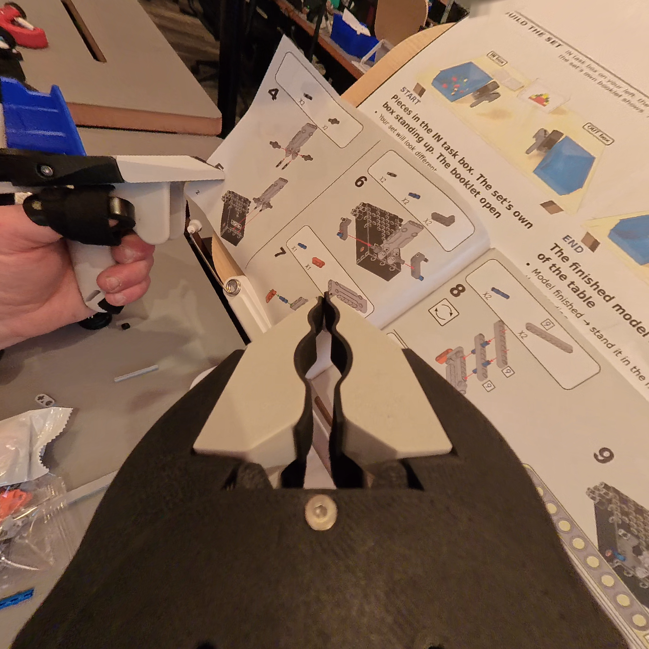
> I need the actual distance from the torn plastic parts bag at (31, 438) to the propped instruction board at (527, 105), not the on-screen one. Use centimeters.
40.6 cm.
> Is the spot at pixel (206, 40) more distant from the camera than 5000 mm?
No.
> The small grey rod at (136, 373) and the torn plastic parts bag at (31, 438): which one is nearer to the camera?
The torn plastic parts bag.
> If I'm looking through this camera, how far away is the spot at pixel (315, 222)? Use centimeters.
16.7 cm.
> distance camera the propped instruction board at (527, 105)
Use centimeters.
15.2 cm.
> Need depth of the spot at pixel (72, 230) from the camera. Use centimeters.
17.5 cm.
